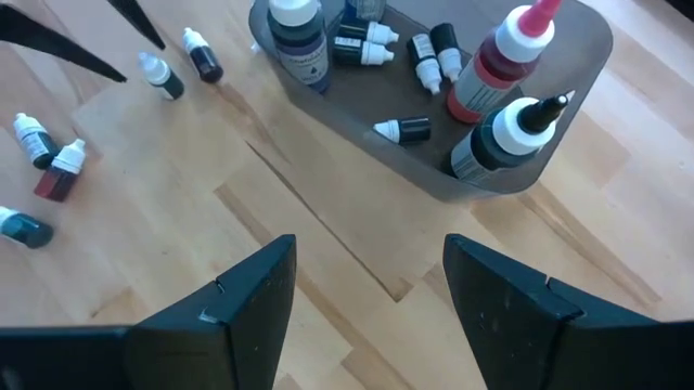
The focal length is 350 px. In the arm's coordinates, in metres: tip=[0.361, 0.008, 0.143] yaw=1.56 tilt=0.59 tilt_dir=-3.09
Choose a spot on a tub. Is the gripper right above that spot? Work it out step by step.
Tub: at (434, 174)
Going straight down, the gripper lands at: (369, 268)
Offset right in the picture ≈ 0.041 m
Offset up in the picture ≈ 0.056 m
Picture right, in the arm's axes = (cos(yaw), sin(yaw)) = (cos(1.56), sin(1.56)) = (0.011, 1.000)
Picture up, in the arm's axes = (-sin(yaw), cos(yaw)) = (-1.000, 0.011)
Move = offset right · picture right + offset up · picture up = 0.041 · (0.011, 1.000) + 0.056 · (-1.000, 0.011) = (-0.056, 0.042) m
New position = tip + move = (0.361, 0.008) + (-0.056, 0.042) = (0.305, 0.050) m
Distance to move = √((-0.056)² + 0.042²) = 0.070 m
Lined up (within 0.02 m)? 0.070 ≥ 0.02, so no
